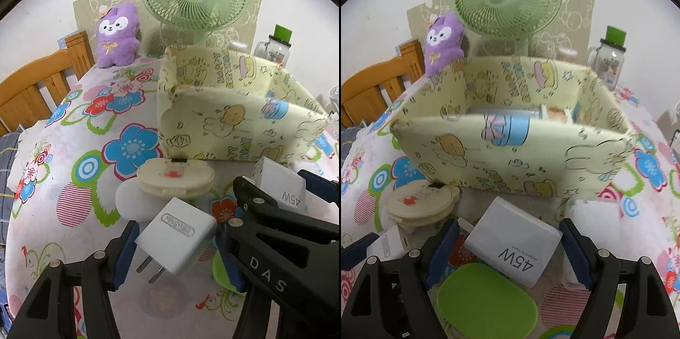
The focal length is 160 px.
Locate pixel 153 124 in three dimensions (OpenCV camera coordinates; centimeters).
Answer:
(-2.3, -6.6, 23.3)

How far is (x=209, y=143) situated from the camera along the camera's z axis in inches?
6.35

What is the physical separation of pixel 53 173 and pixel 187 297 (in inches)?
9.35

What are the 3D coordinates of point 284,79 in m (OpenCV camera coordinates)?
(0.182, -0.152, 0.178)

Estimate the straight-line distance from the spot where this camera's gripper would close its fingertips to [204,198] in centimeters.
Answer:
5.5

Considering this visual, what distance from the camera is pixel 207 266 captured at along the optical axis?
13.1 cm

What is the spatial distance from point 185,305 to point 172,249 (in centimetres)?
8.2

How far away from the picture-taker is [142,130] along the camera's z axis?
227 millimetres

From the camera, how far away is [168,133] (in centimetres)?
15.1

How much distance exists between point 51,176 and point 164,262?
208 mm

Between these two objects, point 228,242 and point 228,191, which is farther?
point 228,191

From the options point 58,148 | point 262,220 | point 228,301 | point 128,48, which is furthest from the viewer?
point 128,48

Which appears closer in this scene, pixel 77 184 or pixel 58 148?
pixel 77 184

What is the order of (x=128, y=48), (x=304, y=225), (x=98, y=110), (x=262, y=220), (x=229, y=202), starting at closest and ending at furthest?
(x=304, y=225) → (x=262, y=220) → (x=229, y=202) → (x=98, y=110) → (x=128, y=48)

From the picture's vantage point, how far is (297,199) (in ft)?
0.359

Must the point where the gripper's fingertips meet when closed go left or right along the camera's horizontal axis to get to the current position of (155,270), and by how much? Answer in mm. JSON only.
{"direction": "left", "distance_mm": 19}

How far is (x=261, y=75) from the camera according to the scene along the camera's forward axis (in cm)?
21.0

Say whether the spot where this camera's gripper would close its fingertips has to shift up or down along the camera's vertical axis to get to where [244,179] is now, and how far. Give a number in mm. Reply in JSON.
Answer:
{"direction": "up", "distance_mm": 38}

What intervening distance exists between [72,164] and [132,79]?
24.0 cm

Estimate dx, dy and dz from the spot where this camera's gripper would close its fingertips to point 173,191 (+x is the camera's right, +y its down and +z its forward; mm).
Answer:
(-2, -28, -2)

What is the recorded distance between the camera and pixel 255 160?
184 millimetres

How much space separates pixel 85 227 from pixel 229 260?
15.4cm

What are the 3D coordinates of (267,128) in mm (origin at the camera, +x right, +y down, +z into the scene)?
(95, -43, 133)

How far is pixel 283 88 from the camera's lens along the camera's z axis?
185 mm

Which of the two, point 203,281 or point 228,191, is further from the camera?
point 228,191

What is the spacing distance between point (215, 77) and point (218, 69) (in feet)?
0.057

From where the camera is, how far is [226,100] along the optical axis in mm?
112
